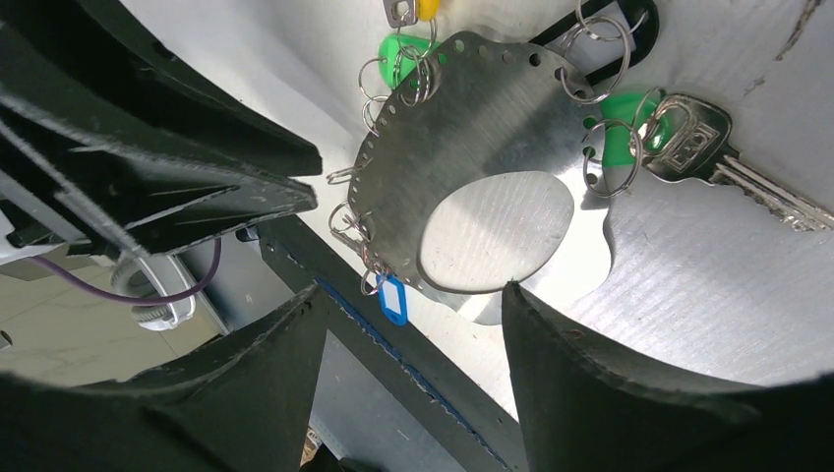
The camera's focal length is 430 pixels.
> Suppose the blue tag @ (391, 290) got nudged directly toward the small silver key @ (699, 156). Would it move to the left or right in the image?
right
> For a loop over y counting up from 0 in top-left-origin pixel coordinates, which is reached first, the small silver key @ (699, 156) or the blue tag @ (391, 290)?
the small silver key
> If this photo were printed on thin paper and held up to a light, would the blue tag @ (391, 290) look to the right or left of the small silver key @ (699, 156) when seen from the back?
right
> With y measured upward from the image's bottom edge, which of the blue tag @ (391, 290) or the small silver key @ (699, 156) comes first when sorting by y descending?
the small silver key
